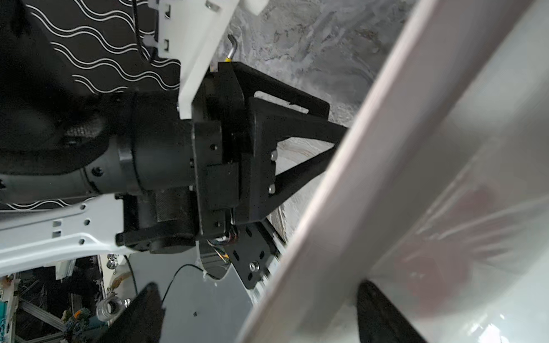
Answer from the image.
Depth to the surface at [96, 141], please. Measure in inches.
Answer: Close to 5.2 inches.
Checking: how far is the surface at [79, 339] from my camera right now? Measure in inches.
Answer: Its depth is about 101.1 inches.
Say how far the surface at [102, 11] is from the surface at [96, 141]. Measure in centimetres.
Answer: 42.4 centimetres or so.
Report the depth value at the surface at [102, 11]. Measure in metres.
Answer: Roughly 0.426 metres.
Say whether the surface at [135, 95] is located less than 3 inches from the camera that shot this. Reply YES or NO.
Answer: NO
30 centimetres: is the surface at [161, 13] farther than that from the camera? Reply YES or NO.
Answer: NO
